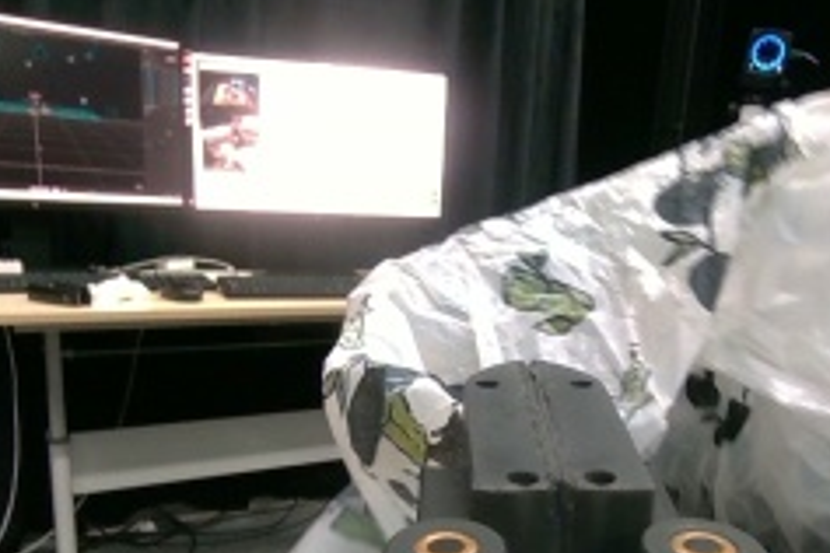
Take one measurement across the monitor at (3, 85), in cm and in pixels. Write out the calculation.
Physical size: about 33.5 cm
Endpoints: (0, 197), (6, 15)
Size in pixels = sqrt((6 - 0)^2 + (197 - 15)^2) = 182 px
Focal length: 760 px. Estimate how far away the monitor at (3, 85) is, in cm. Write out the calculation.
Depth = focal length * physical size / size in pixels = 760 * 33.5 / 182 = 139.9 cm
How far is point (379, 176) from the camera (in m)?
1.772
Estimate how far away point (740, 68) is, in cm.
135.4
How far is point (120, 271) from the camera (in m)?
1.623
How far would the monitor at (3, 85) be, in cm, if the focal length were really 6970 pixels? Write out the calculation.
Depth = focal length * physical size / size in pixels = 6970 * 33.5 / 182 = 1282.9 cm
